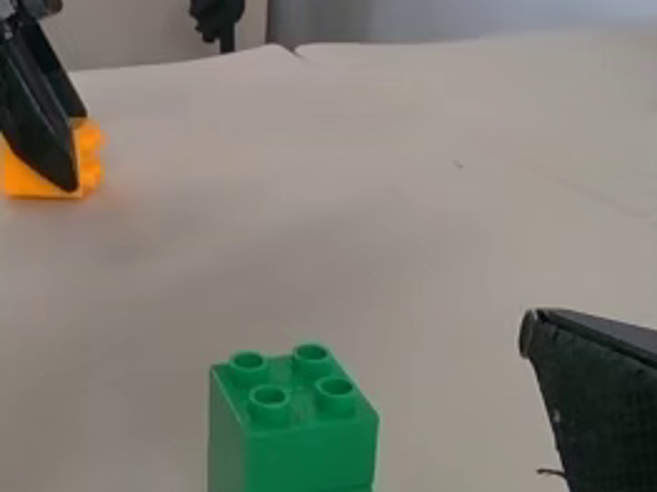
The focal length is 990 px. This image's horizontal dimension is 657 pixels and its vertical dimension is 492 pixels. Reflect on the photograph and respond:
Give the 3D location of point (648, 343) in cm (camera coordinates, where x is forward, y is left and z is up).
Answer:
(9.3, -2.8, -0.9)

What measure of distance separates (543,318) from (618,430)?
0.76 inches

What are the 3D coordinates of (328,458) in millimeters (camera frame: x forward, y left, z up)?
(226, 0, -48)

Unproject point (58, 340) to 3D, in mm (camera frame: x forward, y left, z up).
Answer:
(319, 90, -32)

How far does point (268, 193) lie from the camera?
45.4 cm

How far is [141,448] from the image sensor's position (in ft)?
0.882

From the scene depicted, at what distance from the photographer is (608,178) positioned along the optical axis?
0.502 m

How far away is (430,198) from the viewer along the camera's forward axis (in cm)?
46.1

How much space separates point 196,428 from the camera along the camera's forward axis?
0.280 metres

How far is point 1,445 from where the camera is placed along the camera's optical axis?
264 millimetres

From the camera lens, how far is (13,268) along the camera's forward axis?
14.49 inches

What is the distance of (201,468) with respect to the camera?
0.864 feet

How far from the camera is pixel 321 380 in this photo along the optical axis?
0.762 ft

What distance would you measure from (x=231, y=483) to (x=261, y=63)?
0.492 meters
